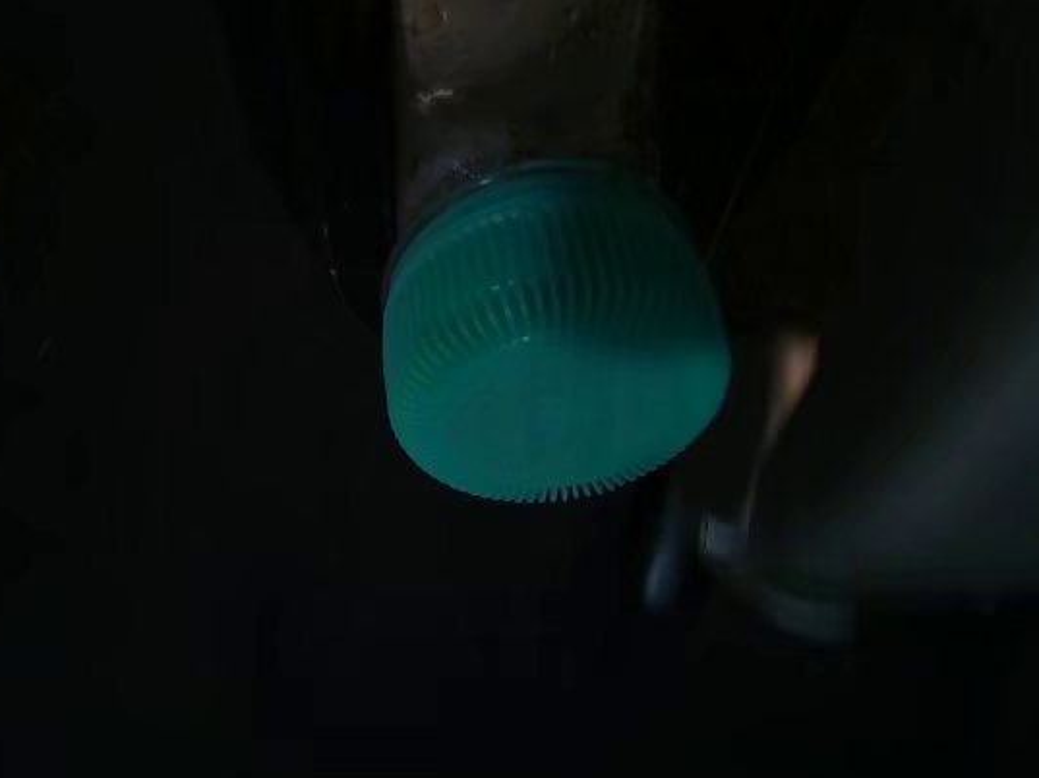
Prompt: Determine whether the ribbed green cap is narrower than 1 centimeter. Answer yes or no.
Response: no

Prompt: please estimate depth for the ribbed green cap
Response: 6.3 centimeters.

